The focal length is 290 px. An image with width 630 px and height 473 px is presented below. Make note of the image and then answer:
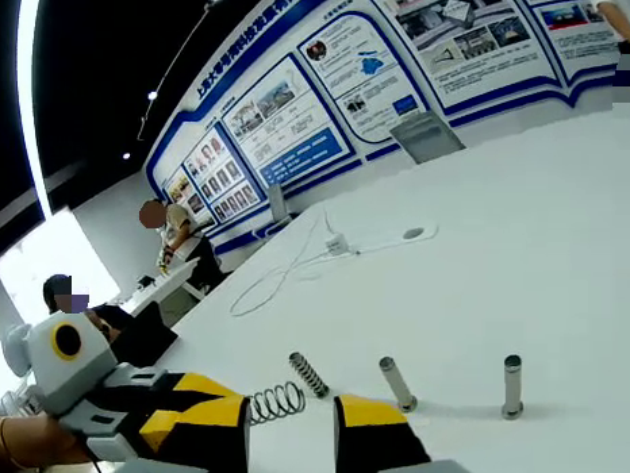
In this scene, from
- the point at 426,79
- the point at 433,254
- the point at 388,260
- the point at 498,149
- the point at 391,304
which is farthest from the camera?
the point at 426,79

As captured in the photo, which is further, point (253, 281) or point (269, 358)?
point (253, 281)

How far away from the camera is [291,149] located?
2.695 m

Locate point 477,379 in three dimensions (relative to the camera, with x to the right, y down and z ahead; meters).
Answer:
(0.136, 0.111, 0.182)

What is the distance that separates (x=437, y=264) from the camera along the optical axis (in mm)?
373

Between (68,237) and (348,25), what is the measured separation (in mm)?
4624

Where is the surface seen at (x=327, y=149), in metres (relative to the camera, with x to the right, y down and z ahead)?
(0.124, -0.795, 2.506)

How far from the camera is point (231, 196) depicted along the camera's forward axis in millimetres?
3532

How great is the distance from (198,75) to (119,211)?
2.747 meters

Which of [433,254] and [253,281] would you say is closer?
[433,254]

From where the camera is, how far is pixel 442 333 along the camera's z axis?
0.253 meters

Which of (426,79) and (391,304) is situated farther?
(426,79)

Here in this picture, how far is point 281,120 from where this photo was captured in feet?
8.412

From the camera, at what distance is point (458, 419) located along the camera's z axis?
0.159 metres

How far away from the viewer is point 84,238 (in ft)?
11.184

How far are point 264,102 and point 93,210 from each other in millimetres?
3421

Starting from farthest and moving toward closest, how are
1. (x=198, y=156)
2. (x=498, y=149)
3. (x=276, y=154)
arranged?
(x=198, y=156), (x=276, y=154), (x=498, y=149)

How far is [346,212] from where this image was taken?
0.910m

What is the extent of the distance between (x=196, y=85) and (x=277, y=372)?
339.8 cm

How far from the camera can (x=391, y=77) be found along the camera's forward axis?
73.16 inches

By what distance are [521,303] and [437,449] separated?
0.532ft

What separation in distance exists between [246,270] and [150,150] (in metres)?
4.167

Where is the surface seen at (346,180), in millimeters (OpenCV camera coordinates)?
(296, -521, 2593)
